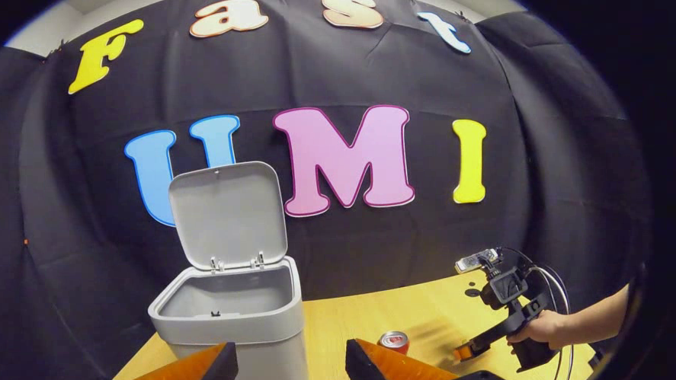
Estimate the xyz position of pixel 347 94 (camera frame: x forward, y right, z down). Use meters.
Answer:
(0.607, 0.037, -0.289)

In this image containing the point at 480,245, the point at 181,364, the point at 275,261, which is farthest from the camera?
the point at 480,245

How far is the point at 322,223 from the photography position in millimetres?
656

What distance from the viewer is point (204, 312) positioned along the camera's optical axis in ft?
1.216

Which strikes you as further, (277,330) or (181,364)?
(277,330)

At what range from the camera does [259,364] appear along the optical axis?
22.1 cm

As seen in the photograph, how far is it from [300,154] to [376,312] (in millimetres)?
547

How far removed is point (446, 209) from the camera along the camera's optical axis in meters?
0.711

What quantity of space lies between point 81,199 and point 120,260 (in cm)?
27.5

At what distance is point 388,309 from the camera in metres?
0.639

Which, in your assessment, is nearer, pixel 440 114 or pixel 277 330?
pixel 277 330

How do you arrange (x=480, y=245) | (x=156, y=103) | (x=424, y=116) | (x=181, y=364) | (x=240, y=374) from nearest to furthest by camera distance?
(x=181, y=364)
(x=240, y=374)
(x=156, y=103)
(x=424, y=116)
(x=480, y=245)

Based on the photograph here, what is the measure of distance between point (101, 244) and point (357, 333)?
0.855m

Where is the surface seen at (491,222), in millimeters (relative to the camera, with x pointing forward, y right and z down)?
(753, 567, 100)

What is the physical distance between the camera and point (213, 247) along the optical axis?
0.383m

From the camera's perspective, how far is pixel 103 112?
17.02 inches

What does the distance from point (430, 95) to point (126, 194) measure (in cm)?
93.0

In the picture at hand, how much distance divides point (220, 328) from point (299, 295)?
10.7 centimetres

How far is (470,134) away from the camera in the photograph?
681 mm

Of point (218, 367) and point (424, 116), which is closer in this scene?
point (218, 367)

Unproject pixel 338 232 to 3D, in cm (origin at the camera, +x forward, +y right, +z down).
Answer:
(66.8, 0.1, 13.3)

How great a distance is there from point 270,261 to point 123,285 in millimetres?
638

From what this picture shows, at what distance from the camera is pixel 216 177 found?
1.202 ft
